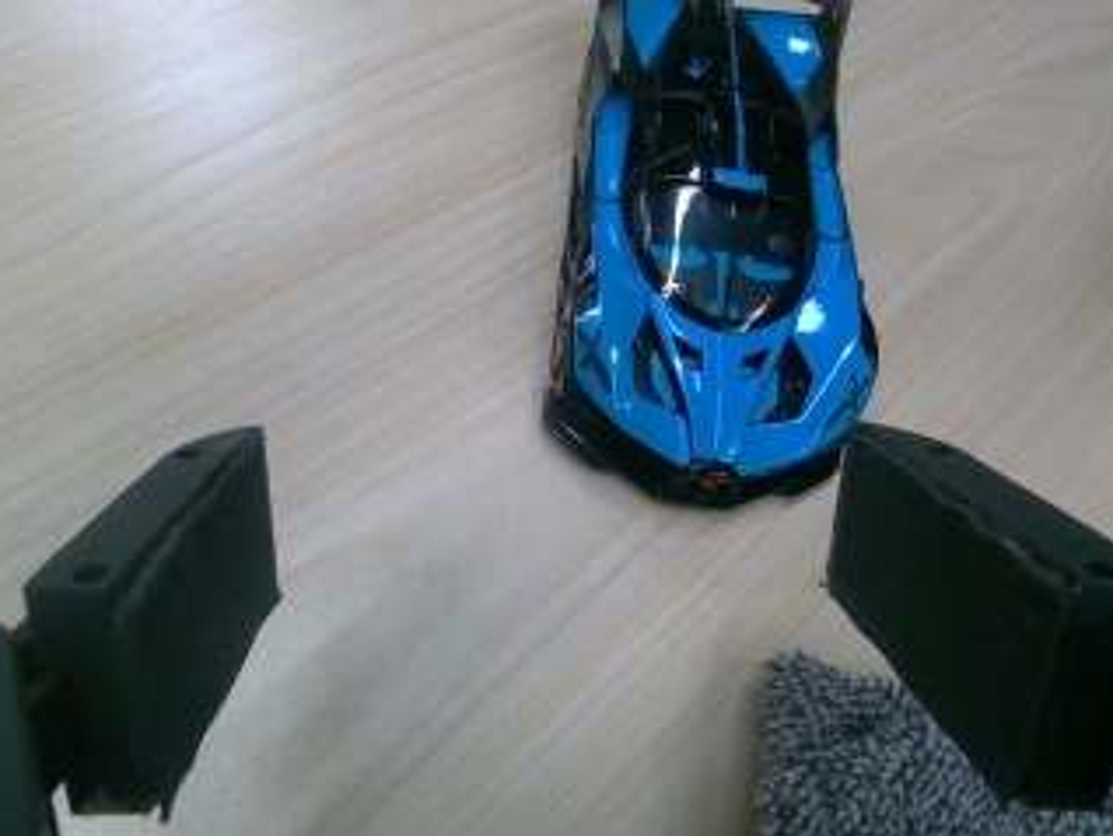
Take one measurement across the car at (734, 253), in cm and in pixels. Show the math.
Actual span ≈ 6.5 cm
Endpoints: (565, 253), (852, 253)
Span in pixels = 852 - 565 = 287 px
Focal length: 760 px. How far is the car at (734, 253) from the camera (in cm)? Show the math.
Depth = focal length * actual span / span in pixels = 760 * 6.5 / 287 = 17.2 cm
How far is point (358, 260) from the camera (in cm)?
18.7
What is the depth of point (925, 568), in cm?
7.5
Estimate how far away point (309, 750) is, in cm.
13.6
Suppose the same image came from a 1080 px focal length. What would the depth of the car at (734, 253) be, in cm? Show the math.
Depth = focal length * actual span / span in pixels = 1080 * 6.5 / 287 = 24.5 cm
